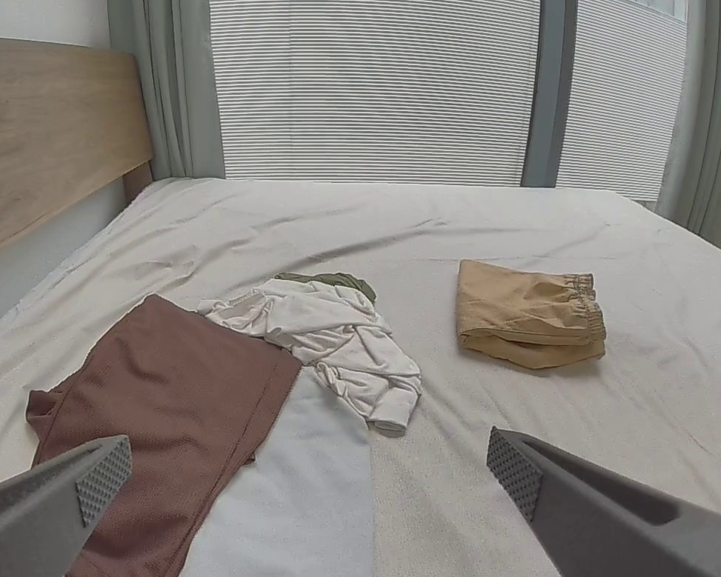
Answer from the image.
Of the point at (193, 61) and the point at (496, 40), the lower depth value goes to the point at (193, 61).
Of the point at (547, 60) and the point at (510, 532), the lower depth value goes to the point at (510, 532).
Of the point at (354, 57) and the point at (24, 237), the lower depth value goes to the point at (24, 237).
